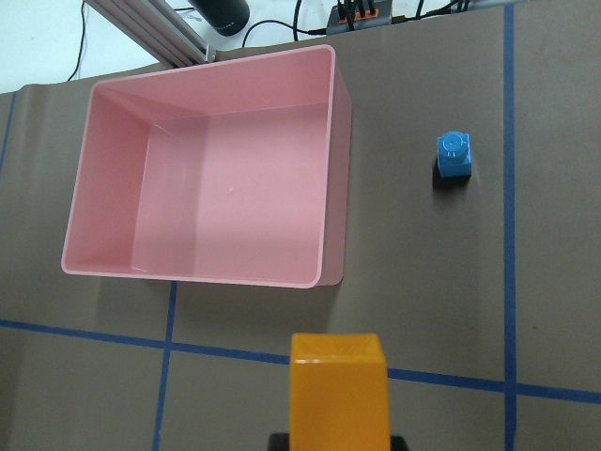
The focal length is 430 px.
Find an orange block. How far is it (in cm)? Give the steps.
Position in the image: (339, 378)
Opposite edges: (290, 392), (387, 392)
Span in the image = 387 - 290 = 97 px
Real span ~ 3.1 cm
Distance from the camera = focal length * real span / span in the image = 430 * 3.1 / 97 = 13.7 cm
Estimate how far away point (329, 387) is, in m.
0.14
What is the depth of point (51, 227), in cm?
67.1
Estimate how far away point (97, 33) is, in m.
0.89
